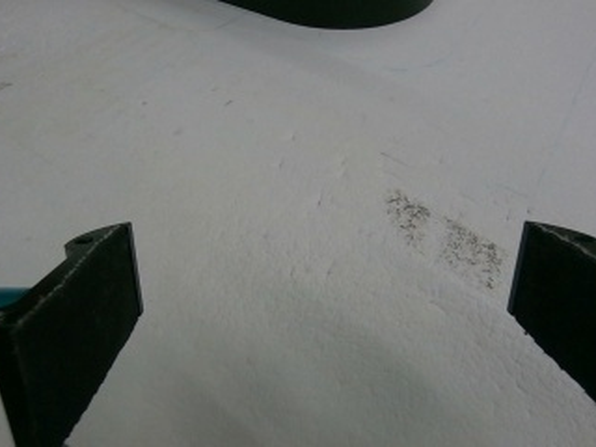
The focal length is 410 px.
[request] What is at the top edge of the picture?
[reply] It is a dark object with a rounded edge, only partly in view.
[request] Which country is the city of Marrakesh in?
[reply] Marrakesh is in Morocco.
[request] What's the distance to the point at <291, 380> from the camera position?
[reply] 13cm
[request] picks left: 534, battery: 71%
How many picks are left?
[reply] 534 picks
[request] How much farther away does the point at <215, 73> sit than the point at <287, 371>?
[reply] 10cm
[request] What depth would a depth sensor at the camera report for the point located at <259, 187>?
[reply] 17cm
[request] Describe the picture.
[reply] Two black gripper fingers are spread apart over a scuffed white surface with dark speckled marks, with a dark rounded object at the top and a bit of teal at the left edge.
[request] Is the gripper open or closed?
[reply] It is open.
